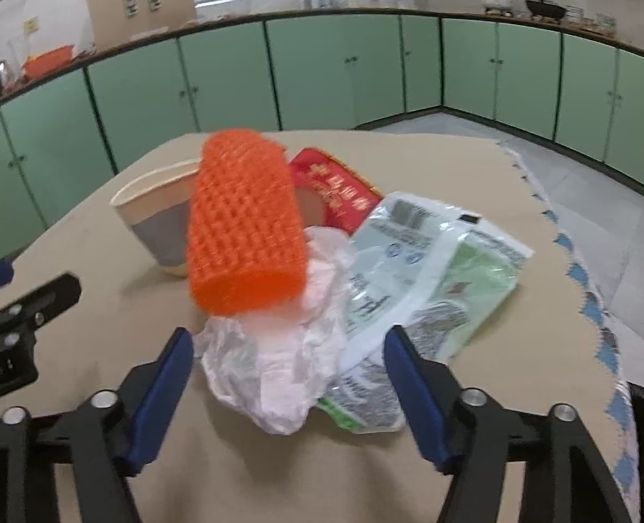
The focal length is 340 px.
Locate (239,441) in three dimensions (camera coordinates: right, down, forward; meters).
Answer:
(-0.038, 0.089, 0.146)

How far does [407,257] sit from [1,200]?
174.4 centimetres

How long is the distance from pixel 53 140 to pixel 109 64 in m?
0.424

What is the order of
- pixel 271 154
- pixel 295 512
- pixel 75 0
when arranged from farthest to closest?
pixel 75 0 → pixel 271 154 → pixel 295 512

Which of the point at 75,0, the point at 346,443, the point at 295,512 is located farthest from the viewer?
the point at 75,0

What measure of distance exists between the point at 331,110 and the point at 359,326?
1.836m

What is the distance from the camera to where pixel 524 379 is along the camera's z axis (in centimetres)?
15.2

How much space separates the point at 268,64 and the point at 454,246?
1638 millimetres

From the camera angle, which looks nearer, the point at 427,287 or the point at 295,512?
the point at 295,512

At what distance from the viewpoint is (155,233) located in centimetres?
21.4

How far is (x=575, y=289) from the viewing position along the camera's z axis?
0.193 m

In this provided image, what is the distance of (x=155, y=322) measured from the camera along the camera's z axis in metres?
0.210

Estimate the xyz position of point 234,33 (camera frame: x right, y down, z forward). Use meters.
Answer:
(-0.392, -1.076, 1.295)

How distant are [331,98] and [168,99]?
2.942ft

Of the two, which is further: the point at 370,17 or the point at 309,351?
the point at 370,17

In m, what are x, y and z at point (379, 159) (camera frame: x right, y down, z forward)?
(0.069, -0.118, 0.379)

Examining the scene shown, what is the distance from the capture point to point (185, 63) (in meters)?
1.255

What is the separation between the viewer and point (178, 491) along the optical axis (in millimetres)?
124

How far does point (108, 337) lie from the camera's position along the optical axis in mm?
200

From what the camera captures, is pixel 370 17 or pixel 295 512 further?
pixel 370 17

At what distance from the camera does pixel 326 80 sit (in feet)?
5.493

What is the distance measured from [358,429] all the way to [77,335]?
0.210 m

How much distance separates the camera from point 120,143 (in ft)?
4.216
